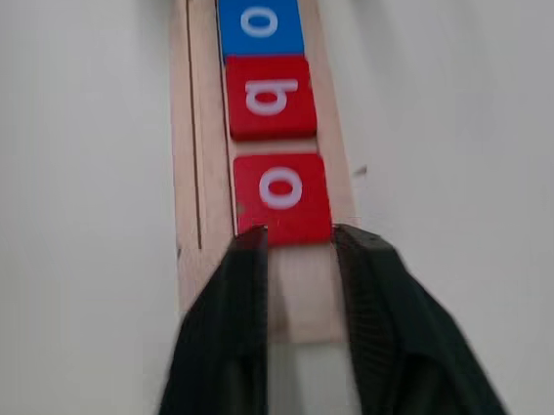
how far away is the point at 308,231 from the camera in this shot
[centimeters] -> approximately 12.5 centimeters
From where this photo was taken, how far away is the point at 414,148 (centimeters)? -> approximately 15.0 centimeters
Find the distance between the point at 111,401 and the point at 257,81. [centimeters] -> approximately 11.6 centimeters
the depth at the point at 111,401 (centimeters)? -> approximately 11.6 centimeters
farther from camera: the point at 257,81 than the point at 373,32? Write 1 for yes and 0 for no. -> 0
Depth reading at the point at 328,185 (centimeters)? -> approximately 13.6 centimeters
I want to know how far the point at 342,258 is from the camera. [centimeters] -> approximately 9.7 centimeters
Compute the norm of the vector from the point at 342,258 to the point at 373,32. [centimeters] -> approximately 11.2 centimeters
